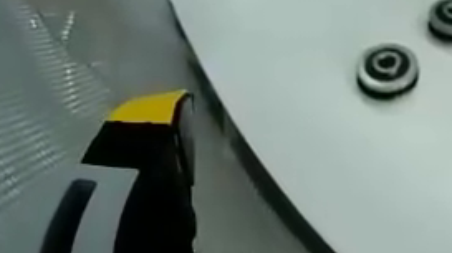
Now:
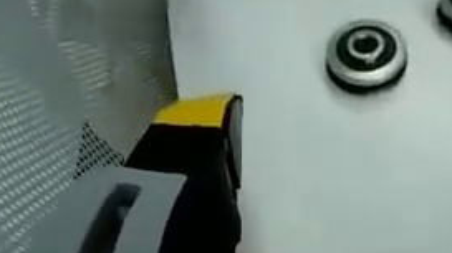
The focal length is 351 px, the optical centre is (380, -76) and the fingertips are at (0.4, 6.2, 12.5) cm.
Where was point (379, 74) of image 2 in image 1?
[402, 81]
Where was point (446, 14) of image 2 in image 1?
[436, 28]
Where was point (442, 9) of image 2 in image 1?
[432, 24]
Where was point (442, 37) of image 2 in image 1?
[438, 45]
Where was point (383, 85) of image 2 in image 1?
[405, 89]
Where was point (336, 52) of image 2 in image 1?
[365, 70]
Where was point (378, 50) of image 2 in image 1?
[397, 64]
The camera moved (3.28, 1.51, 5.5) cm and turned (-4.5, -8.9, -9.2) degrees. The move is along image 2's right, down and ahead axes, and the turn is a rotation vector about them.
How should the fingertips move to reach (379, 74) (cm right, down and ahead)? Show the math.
Match in image 1: (402, 81)
Lens distortion: noticeable, but triangulation still works here
With the camera's turn undone = (402, 81) rotated by (4.5, 8.9, 9.2) degrees = (433, 57)
Parallax in x = 433 − 379 = 54 px
Pixels from centre = 433 − 380 = 53 px
Depth = (focal length × move right − pixels from centre × move ahead) / parallax = (351 × 3.28 − 53 × 5.5) / 54 = (1151.28 − 291.5) / 54 = 859.78 / 54 = 15.9 cm
Right of the camera ≈ 0.0 cm
Down from the camera ≈ 7.3 cm
From the fingertips = (right, down, depth) − fingertips = (0.0, 7.3, 15.9) − (0.4, 6.2, 12.5) = (-0.4, 1.1, 3.4) cm
Would closing now pinch that exact spot? no
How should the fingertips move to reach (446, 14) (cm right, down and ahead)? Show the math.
Match in image 1: (436, 28)
Lens distortion: small
With the camera's turn undone = (436, 28) rotated by (4.5, 8.9, 9.2) degrees = (476, 14)
Parallax in x = 476 − 446 = 30 px
Pixels from centre = 476 − 380 = 96 px
Depth = (focal length × move right − pixels from centre × move ahead) / parallax = (351 × 3.28 − 96 × 5.5) / 30 = (1151.28 − 528) / 30 = 623.28 / 30 = 20.8 cm
Right of the camera ≈ 4.0 cm
Down from the camera ≈ 5.5 cm
From the fingertips = (right, down, depth) − fingertips = (4.0, 5.5, 20.8) − (0.4, 6.2, 12.5) = (3.6, -0.7, 8.3) cm
Would closing now pinch that exact spot? no
